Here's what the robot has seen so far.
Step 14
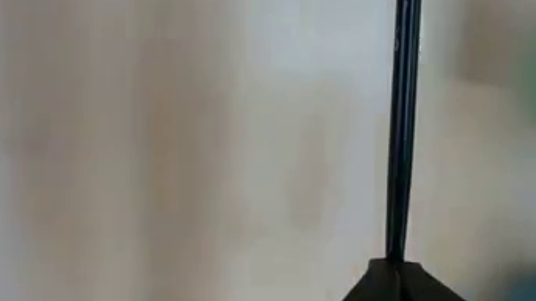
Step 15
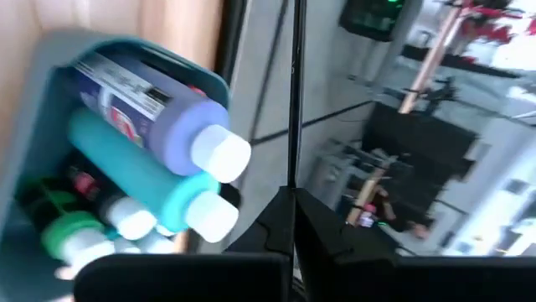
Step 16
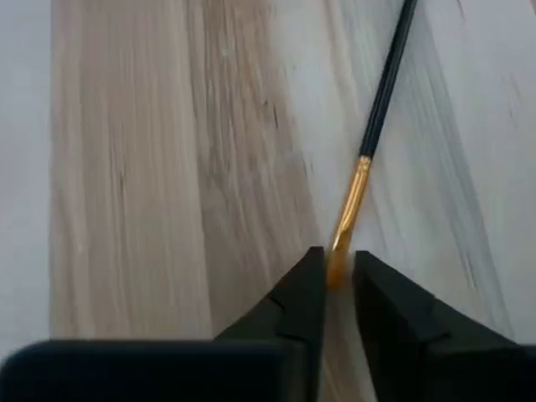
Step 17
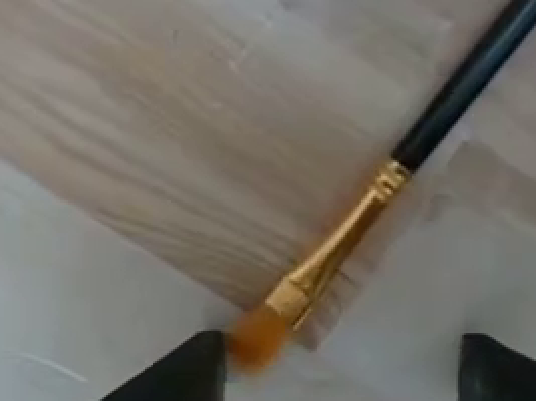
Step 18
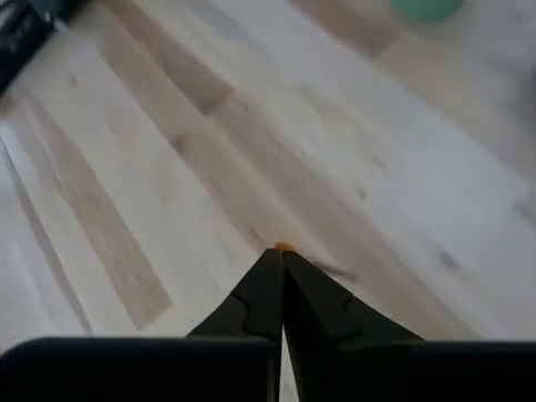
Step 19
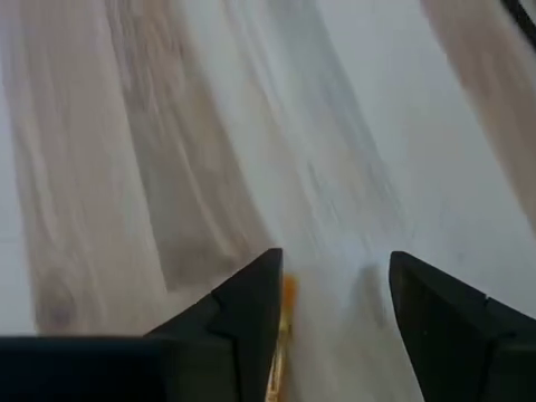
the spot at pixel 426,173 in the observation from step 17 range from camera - 9.5 cm
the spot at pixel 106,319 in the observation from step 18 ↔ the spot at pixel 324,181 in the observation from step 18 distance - 24.5 cm
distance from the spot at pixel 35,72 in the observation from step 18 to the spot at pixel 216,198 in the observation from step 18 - 34.7 cm
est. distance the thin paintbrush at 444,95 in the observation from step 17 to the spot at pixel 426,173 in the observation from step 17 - 1.1 cm
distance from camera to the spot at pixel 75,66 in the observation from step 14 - 20.7 cm
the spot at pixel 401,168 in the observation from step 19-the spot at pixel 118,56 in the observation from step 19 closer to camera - The spot at pixel 401,168 in the observation from step 19
